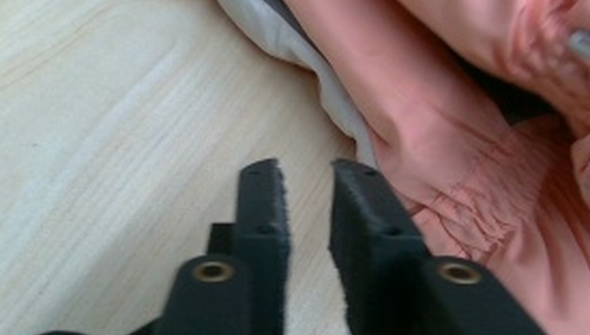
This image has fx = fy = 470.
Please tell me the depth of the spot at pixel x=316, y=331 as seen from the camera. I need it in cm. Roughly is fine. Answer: 14
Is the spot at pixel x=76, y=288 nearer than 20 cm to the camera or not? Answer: Yes.
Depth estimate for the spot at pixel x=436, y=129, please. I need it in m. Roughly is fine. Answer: 0.16
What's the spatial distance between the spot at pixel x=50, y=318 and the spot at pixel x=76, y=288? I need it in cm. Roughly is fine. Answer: 1
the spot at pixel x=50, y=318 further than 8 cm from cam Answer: Yes.
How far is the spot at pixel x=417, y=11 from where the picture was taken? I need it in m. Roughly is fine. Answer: 0.16
